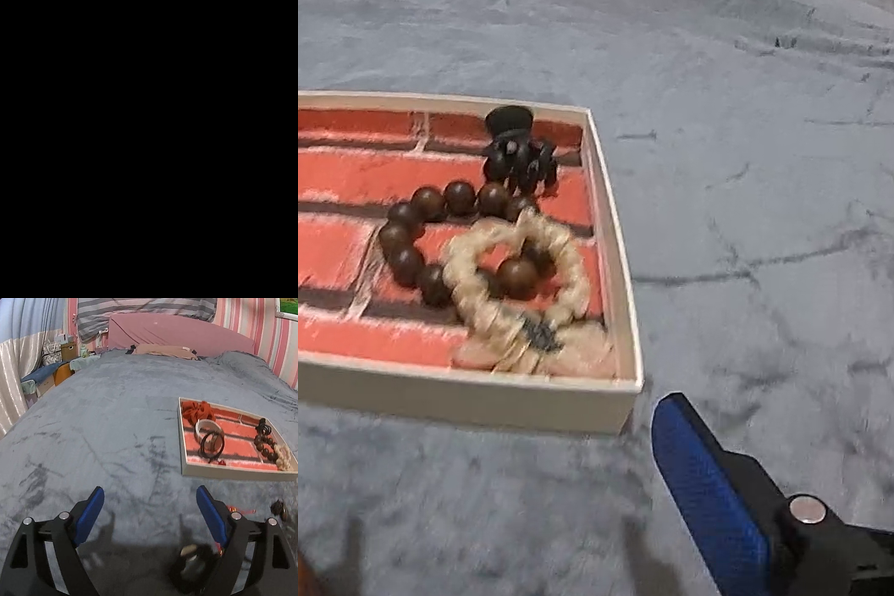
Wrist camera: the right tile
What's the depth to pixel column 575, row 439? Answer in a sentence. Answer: Pixel column 575, row 439 sits about 8.1 inches away.
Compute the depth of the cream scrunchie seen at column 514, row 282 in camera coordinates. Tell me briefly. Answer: Depth: 9.7 inches.
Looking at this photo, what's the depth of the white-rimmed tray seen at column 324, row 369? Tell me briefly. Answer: Looks like 6.5 inches.
